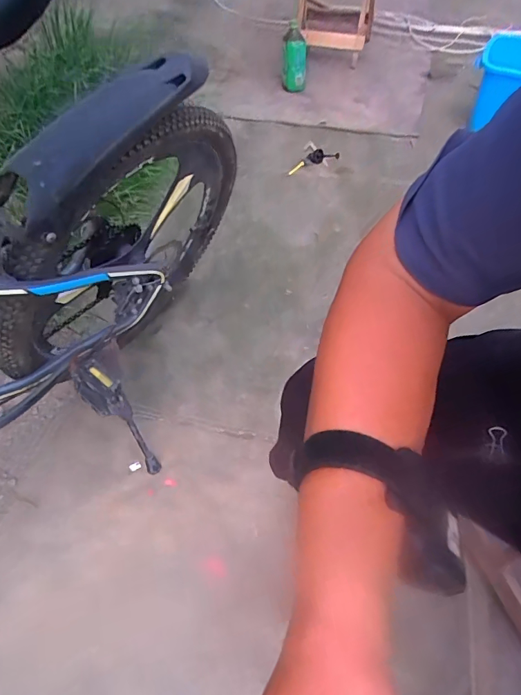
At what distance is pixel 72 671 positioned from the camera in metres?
0.630

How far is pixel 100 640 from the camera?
65.4 cm

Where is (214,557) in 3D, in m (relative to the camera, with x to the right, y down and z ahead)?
(-0.075, 0.341, 0.726)

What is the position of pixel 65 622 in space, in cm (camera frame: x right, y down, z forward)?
(-29.0, 40.9, 66.2)

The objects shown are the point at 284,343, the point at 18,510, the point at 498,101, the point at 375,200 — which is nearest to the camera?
the point at 18,510

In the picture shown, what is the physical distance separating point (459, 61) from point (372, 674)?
2023 mm

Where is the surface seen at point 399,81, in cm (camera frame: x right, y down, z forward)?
(50.5, -96.4, 161.9)

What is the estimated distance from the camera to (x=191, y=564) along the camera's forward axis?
0.719 meters

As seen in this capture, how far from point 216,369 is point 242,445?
0.186 m

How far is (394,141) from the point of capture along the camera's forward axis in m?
1.380

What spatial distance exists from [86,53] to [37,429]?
1.044 m

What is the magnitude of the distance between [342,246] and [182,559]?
30.61 inches

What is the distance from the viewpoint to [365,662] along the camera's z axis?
0.188m

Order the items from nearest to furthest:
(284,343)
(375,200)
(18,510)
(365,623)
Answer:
1. (365,623)
2. (18,510)
3. (284,343)
4. (375,200)

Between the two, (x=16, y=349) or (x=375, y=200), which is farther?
(x=375, y=200)

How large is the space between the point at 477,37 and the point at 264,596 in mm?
2080

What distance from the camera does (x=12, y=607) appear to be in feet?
2.183

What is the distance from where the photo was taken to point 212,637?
66.0 centimetres

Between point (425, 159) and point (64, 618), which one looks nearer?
point (64, 618)

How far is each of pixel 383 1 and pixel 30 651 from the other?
2612 millimetres

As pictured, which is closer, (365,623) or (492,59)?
(365,623)

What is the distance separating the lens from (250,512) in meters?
0.764

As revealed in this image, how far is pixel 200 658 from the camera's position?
647 millimetres
